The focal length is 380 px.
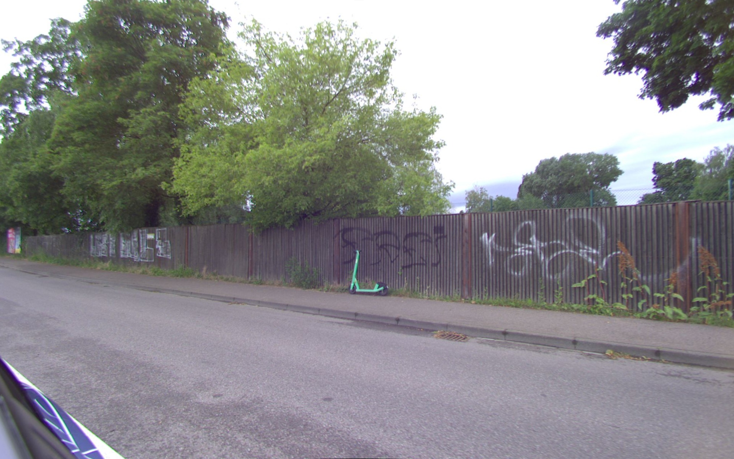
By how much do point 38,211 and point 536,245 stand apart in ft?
82.3

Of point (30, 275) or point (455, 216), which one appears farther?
point (30, 275)

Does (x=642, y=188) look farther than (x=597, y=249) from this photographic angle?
Yes

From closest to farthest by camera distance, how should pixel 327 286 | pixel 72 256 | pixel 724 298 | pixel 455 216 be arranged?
pixel 724 298, pixel 455 216, pixel 327 286, pixel 72 256

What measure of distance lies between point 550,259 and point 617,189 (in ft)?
17.6

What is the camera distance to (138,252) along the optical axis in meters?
18.2

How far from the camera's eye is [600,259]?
7.57 meters

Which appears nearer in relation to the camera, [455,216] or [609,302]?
[609,302]

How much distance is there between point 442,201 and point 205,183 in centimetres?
642

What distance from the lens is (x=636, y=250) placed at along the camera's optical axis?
7.25 meters

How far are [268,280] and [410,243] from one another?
5.52 m

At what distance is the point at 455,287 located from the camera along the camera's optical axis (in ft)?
30.5

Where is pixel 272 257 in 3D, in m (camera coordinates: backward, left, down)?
(-12.98, 3.01, 0.98)

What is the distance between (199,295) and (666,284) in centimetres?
1102

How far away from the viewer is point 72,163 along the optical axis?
13848 millimetres

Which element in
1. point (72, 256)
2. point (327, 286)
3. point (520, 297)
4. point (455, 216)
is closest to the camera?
point (520, 297)

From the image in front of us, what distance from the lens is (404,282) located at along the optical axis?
1009 cm

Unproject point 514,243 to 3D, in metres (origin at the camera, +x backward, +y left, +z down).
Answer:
(-8.50, -3.41, 0.34)

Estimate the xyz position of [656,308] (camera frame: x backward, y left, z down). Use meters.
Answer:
(-6.58, -5.11, 1.35)

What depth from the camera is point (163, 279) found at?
15.3 meters

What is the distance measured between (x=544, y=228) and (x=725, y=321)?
10.4 feet

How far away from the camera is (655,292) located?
676cm

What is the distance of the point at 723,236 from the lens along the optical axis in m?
6.55
